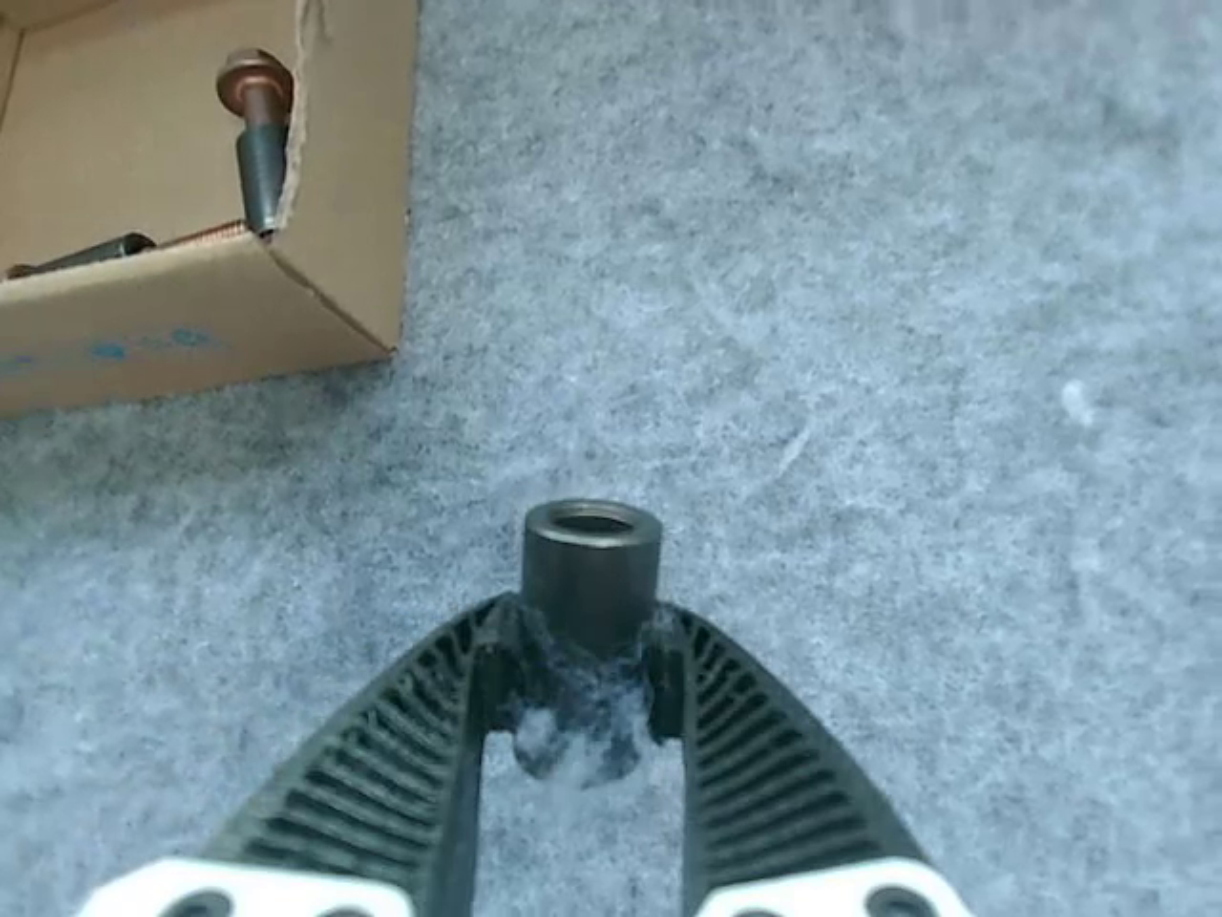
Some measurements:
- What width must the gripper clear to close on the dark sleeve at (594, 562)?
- Approx. 1.8 cm
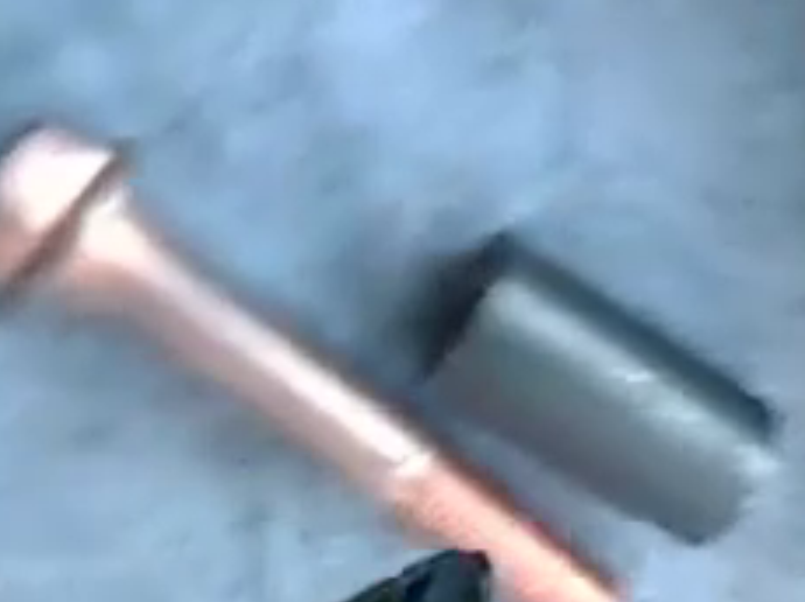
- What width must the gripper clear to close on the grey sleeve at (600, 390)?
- Approx. 1.7 cm
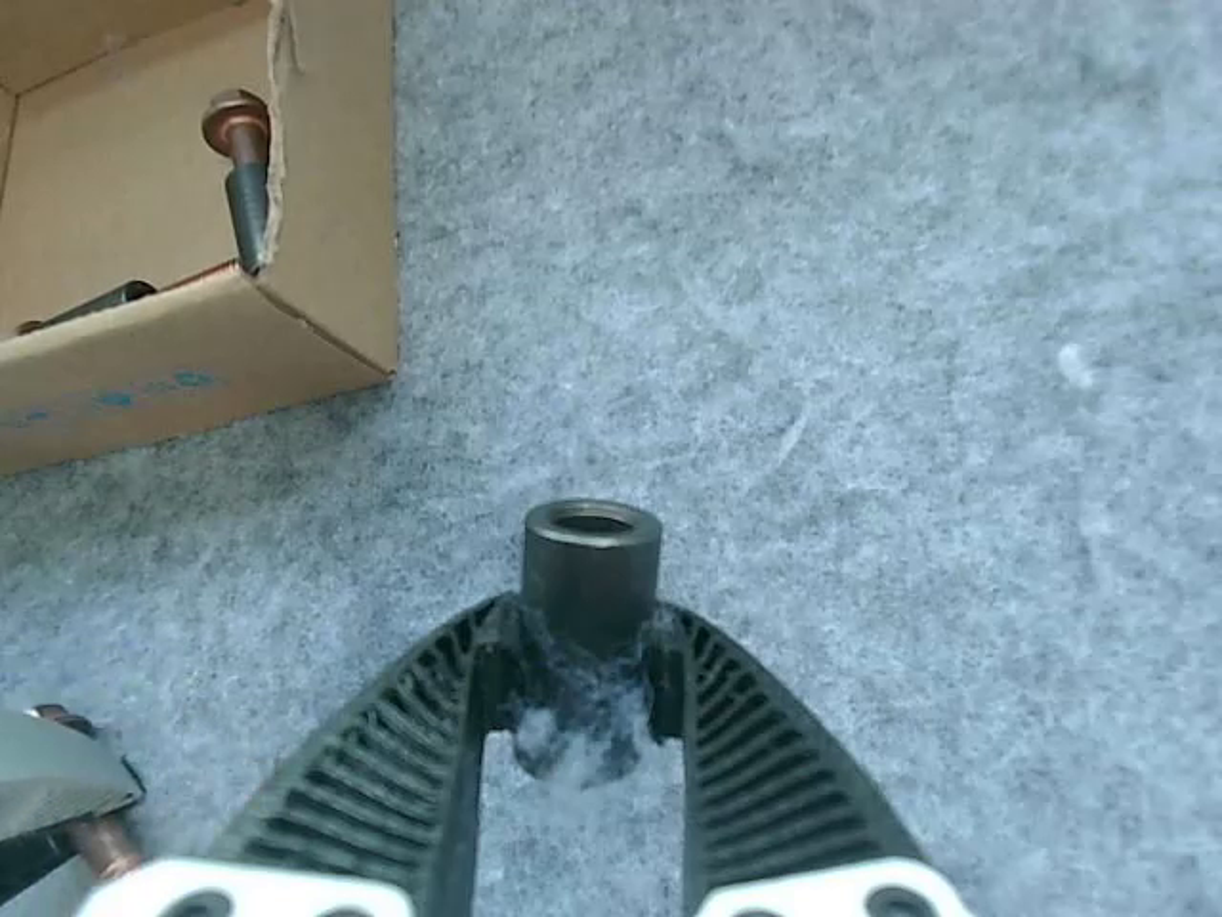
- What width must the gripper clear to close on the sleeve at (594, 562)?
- Approx. 1.8 cm
